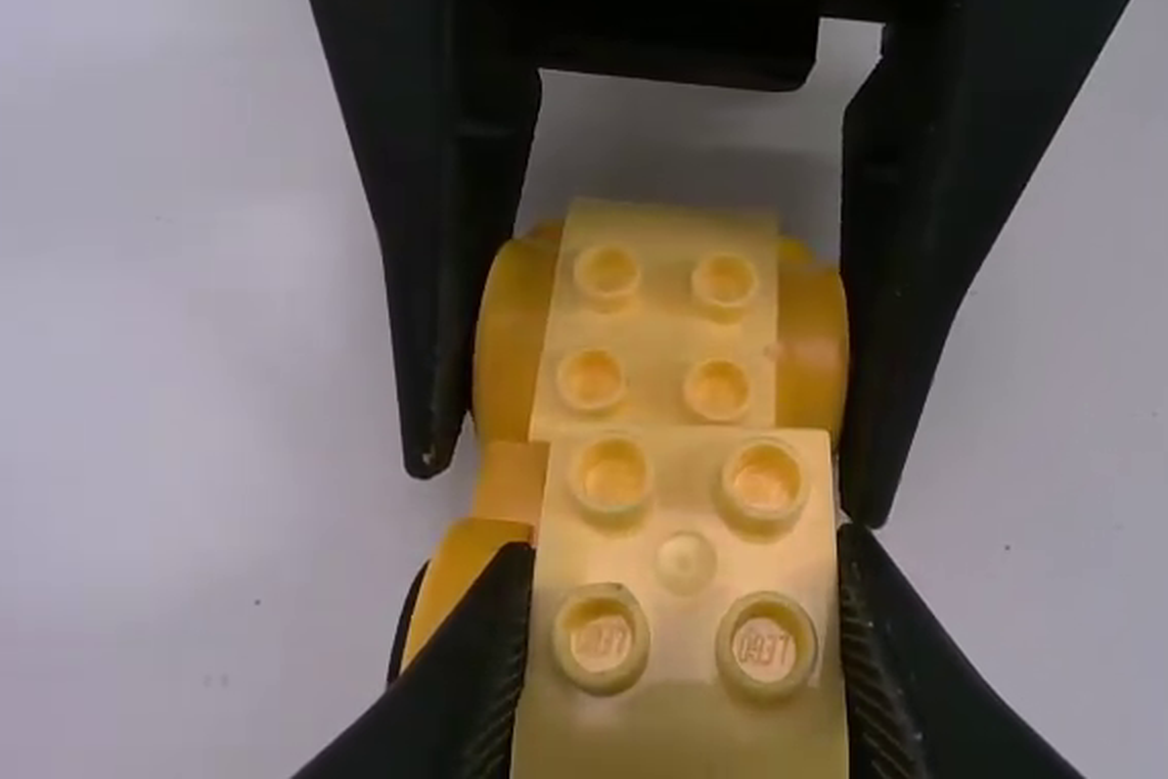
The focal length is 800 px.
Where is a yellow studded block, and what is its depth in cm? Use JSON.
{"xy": [684, 655], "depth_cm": 8.0}
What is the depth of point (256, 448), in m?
0.140
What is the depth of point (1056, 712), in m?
0.122
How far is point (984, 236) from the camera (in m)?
0.100
